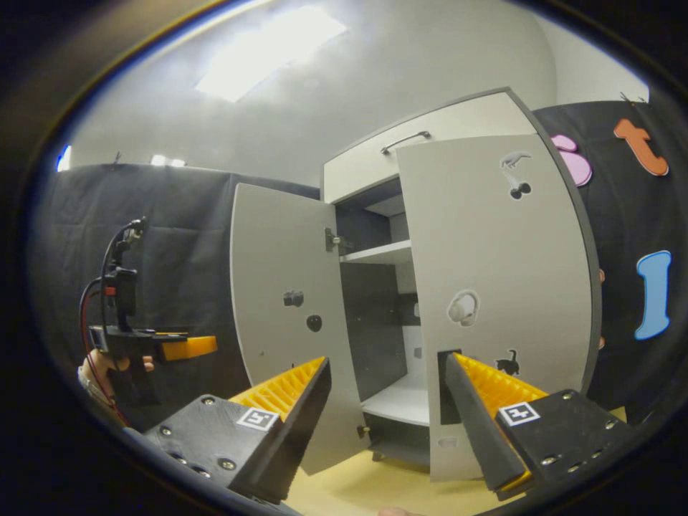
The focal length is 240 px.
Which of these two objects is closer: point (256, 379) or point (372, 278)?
point (256, 379)

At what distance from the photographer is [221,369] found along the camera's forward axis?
1.965 ft

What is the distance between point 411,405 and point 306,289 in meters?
0.431

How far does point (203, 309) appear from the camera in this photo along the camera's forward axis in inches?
24.62

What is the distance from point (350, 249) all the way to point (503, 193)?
406 mm

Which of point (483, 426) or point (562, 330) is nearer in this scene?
point (483, 426)

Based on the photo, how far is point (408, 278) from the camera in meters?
0.723

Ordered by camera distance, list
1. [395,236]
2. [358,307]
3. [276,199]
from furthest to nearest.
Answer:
[395,236], [358,307], [276,199]

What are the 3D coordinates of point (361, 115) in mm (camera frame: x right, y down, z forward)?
(45, -731, 860)

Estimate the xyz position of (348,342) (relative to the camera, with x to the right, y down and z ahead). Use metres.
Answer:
(0.005, 0.229, 0.518)

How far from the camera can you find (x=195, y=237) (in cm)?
62.1

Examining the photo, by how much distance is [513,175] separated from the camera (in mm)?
250

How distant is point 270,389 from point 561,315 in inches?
13.28

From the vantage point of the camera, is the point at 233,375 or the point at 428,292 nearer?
the point at 428,292

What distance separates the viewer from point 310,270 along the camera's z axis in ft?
1.610

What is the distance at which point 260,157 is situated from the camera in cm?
94.3

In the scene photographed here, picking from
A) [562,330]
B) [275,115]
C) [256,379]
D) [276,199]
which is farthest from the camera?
[275,115]

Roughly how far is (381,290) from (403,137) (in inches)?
18.75

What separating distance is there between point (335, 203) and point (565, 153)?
29.72 inches

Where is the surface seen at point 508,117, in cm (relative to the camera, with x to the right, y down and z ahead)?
(28.6, -30.6, 27.3)

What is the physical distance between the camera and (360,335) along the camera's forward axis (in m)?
0.563

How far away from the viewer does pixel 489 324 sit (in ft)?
0.820

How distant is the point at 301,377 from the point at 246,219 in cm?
36.2
